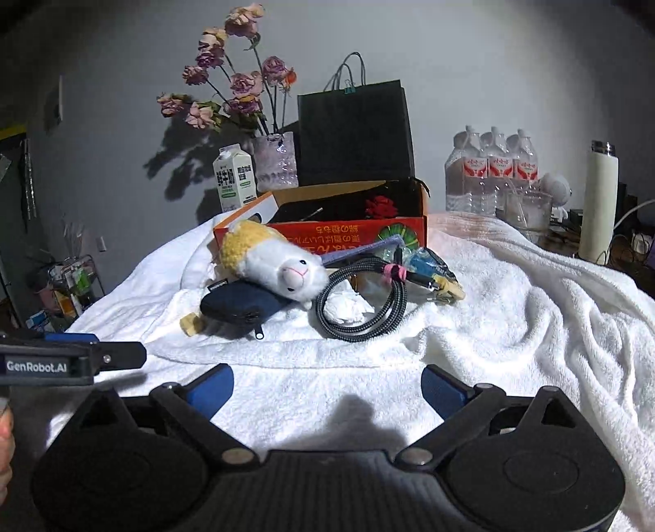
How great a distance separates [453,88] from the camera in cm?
54.1

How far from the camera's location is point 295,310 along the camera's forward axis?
312 millimetres

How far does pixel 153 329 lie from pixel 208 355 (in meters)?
0.111

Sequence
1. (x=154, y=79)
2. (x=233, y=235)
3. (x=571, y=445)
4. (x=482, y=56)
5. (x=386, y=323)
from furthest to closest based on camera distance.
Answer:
(x=154, y=79) → (x=482, y=56) → (x=233, y=235) → (x=386, y=323) → (x=571, y=445)

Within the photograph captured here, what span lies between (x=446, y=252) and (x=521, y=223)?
0.138 m

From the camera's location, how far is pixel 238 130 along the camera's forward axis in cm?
78.7

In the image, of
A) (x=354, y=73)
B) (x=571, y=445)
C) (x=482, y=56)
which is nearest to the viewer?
(x=571, y=445)

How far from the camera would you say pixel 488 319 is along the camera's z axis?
25.5cm

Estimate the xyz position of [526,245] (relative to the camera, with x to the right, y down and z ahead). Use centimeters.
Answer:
(24.6, -6.1, 32.0)

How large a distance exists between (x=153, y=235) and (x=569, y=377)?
1.371 metres

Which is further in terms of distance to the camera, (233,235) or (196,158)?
(196,158)

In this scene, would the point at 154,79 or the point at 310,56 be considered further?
the point at 154,79

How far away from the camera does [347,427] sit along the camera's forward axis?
0.183 metres

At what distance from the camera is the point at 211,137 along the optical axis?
2.707 feet

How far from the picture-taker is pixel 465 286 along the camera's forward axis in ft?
1.065

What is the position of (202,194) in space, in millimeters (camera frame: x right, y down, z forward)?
(-432, -340, 940)

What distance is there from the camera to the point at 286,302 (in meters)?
0.307

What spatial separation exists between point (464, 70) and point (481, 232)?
0.437 metres

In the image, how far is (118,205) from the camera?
113.8cm

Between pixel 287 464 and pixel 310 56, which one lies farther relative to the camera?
pixel 310 56

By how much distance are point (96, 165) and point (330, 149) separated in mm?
1293

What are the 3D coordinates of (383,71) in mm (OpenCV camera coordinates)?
(129, -533, 578)

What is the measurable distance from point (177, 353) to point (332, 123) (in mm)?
569
